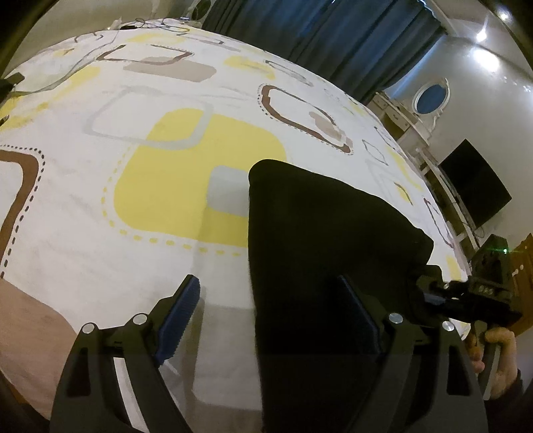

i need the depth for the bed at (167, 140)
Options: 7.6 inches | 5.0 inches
7.6 inches
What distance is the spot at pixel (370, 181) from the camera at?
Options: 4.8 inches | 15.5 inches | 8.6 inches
15.5 inches
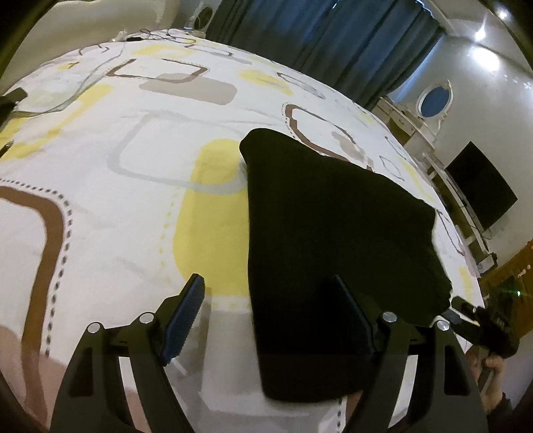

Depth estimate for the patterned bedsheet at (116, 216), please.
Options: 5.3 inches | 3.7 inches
5.3 inches
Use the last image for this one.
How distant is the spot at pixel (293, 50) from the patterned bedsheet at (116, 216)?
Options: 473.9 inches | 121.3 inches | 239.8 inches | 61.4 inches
121.3 inches
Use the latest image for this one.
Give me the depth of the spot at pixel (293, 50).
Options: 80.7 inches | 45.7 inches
80.7 inches
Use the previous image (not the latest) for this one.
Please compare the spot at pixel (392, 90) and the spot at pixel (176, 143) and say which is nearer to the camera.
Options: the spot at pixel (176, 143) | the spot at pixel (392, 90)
the spot at pixel (176, 143)
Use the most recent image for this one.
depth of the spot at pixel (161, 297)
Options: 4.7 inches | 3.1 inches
4.7 inches
